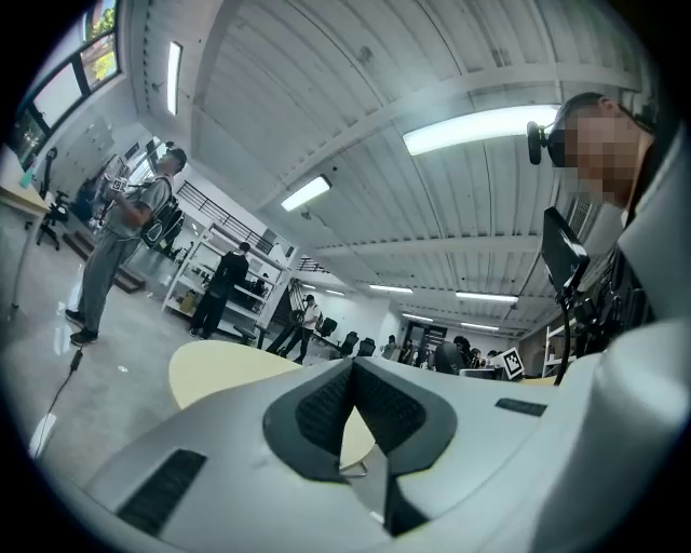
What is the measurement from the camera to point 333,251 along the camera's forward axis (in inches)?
160.08

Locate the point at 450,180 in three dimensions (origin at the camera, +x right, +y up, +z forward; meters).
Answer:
(1.123, 1.039, 1.483)

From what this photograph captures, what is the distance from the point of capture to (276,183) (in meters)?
2.515

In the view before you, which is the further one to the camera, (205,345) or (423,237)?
(423,237)

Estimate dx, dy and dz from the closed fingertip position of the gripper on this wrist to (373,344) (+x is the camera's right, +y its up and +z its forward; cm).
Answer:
(72.8, -206.1, 461.6)

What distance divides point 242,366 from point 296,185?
261.8 cm

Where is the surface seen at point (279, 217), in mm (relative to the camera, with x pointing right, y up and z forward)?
(-1679, 1381, 3631)

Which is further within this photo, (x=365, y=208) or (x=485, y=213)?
(x=365, y=208)

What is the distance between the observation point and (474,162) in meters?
1.172

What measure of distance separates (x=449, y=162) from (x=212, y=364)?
2.379 meters

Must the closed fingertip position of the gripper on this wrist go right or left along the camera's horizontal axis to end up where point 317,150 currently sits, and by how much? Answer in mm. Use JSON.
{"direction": "left", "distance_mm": 366}

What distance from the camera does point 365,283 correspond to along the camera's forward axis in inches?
202.11

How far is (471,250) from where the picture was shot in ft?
6.875

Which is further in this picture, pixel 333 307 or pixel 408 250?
pixel 333 307

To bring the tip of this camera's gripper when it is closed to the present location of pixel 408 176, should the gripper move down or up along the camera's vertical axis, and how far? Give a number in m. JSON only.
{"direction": "up", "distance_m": 1.198}

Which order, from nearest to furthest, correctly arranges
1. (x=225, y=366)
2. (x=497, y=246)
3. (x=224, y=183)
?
(x=225, y=366) → (x=497, y=246) → (x=224, y=183)

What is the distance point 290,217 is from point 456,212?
3.185 m

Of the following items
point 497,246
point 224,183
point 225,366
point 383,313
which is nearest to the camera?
point 225,366

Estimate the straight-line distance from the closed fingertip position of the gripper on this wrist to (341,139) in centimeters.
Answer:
187.0

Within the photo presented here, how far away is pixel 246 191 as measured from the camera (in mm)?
3009

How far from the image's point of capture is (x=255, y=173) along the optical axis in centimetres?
241.1

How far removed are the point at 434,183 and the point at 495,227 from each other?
1.057 m

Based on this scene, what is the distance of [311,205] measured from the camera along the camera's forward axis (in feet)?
9.350

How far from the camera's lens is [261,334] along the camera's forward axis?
1864 millimetres

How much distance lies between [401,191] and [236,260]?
2.654 meters

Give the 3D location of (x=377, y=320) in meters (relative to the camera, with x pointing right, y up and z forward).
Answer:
(0.879, -1.406, 4.896)

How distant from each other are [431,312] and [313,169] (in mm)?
4968
